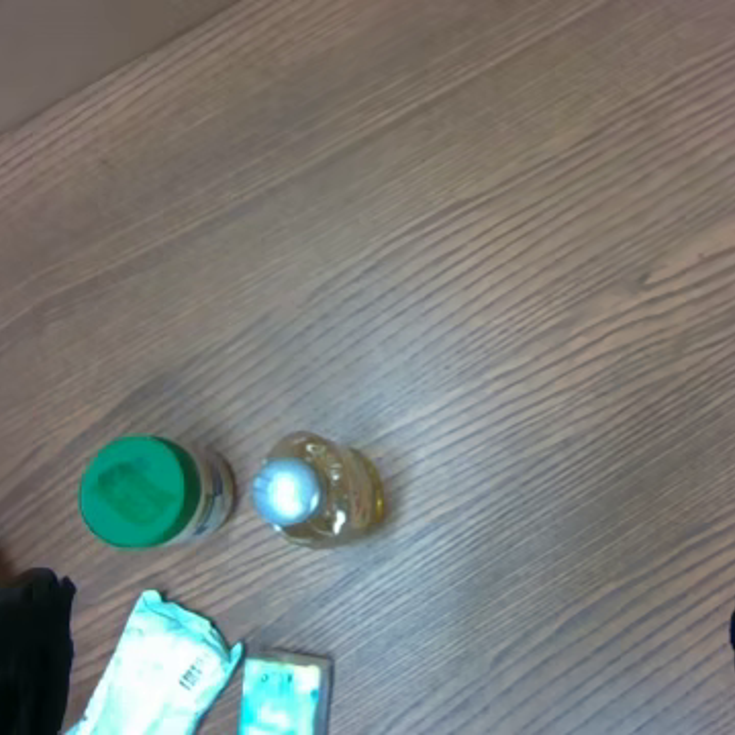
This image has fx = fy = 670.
The estimate for the length of the bottle @ 154,491 is 9.7 cm.
